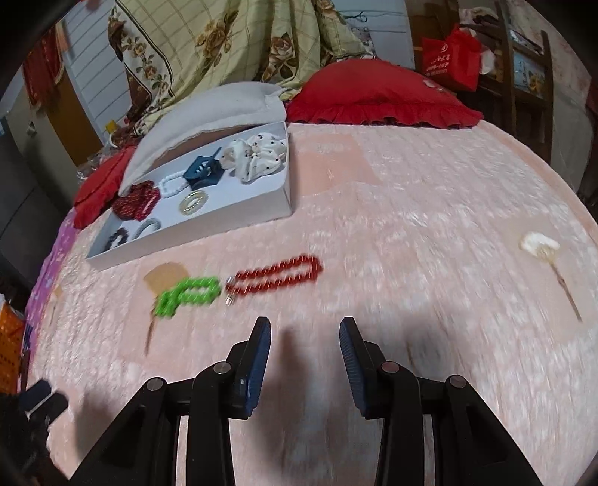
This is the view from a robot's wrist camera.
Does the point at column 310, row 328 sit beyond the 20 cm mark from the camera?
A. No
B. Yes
A
